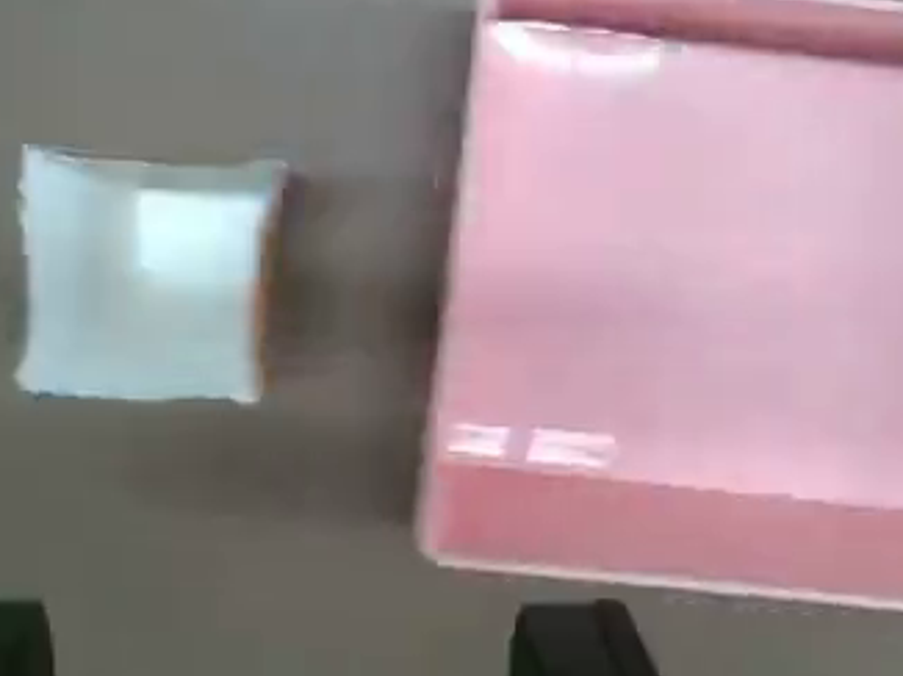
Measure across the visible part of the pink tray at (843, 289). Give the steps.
Actual size: about 23.8 cm
Edge pixels: (814, 597), (883, 0)
Apparent size = sqrt((883 - 814)^2 + (597 - 0)^2) = 601 px
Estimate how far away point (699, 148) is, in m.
0.503
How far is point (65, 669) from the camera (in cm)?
55.2
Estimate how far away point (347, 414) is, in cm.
52.8
